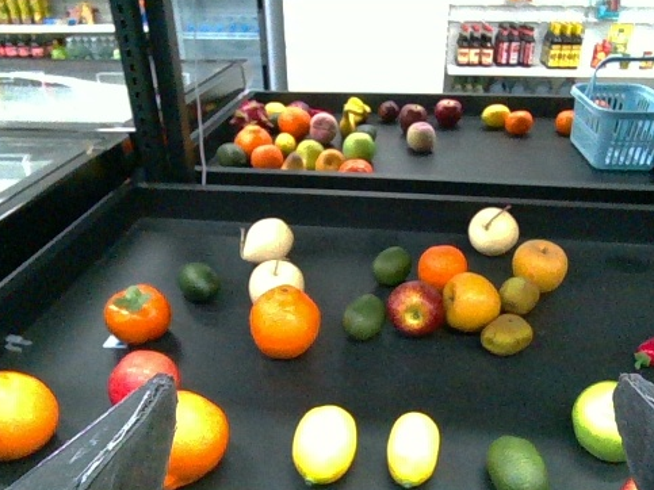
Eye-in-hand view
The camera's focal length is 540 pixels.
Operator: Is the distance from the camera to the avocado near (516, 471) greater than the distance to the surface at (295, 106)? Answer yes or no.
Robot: No.
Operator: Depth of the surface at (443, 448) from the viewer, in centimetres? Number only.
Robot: 58.5
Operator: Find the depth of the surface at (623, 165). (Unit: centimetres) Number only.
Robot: 134.6
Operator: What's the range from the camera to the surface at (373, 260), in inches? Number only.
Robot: 37.4
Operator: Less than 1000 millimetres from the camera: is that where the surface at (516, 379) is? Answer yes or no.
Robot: Yes.
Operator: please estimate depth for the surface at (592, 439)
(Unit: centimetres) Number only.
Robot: 54.9
